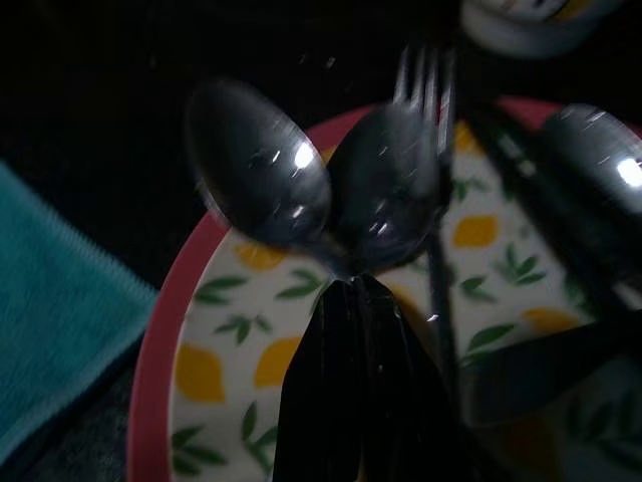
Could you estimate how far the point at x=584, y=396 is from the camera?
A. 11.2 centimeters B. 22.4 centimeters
A
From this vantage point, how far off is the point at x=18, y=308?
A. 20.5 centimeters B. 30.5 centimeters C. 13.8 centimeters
C
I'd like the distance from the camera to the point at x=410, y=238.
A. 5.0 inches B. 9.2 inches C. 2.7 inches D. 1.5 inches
A
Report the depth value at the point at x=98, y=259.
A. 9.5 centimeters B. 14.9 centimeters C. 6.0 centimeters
B
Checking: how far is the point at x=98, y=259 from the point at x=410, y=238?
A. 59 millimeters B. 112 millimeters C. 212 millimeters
B
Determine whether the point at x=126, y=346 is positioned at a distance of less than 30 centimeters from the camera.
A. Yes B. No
A
